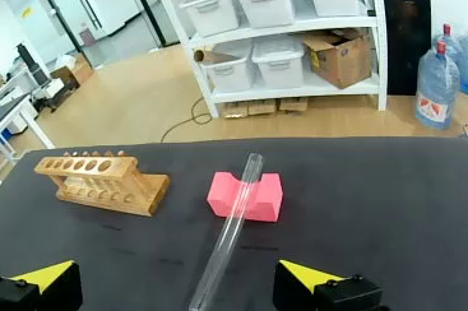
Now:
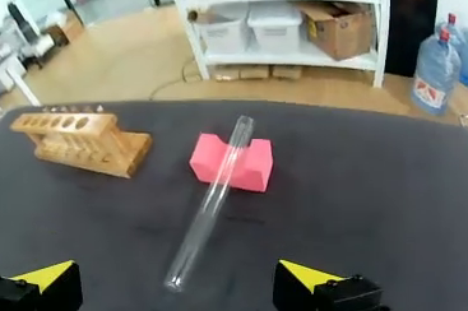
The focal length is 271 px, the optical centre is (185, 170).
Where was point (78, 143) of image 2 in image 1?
[99, 185]
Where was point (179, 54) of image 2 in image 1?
[187, 94]
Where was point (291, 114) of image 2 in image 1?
[297, 147]
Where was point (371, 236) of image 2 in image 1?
[377, 252]
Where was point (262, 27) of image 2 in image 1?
[266, 62]
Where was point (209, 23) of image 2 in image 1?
[215, 62]
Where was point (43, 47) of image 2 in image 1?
[54, 90]
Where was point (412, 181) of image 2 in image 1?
[413, 197]
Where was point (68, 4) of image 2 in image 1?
[76, 46]
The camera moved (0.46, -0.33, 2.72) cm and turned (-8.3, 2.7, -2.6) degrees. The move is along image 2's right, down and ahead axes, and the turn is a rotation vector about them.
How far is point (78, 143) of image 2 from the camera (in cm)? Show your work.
In image 1: (99, 185)
Lens distortion: too large to triangulate
Depth by eye ≈ 39.8 cm
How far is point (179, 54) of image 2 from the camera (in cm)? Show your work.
In image 1: (187, 94)
Lens distortion: too large to triangulate
Depth by eye ≈ 211.3 cm
